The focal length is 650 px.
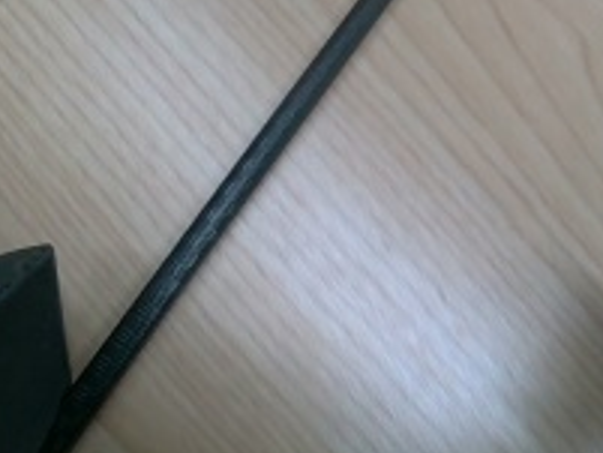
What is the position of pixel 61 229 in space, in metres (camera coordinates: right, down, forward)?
(-0.038, 0.001, 0.103)

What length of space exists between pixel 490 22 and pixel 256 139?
49mm

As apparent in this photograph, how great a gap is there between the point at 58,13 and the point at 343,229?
62 millimetres

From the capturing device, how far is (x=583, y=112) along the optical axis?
115 mm

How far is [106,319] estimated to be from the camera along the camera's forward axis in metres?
0.100

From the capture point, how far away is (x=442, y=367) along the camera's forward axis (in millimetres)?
101

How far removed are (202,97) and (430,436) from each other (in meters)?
0.066

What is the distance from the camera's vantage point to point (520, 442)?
0.098m

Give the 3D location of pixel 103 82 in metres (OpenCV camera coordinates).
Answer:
(-0.033, -0.024, 0.111)

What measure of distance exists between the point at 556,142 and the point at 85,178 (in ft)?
0.262

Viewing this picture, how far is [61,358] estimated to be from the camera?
8.7 centimetres

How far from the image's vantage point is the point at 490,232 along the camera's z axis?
4.23 inches

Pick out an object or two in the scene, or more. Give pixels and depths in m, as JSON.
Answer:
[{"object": "rod", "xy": [277, 148], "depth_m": 0.108}]

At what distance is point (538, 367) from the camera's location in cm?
10.2

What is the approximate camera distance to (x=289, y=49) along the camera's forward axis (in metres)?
0.114
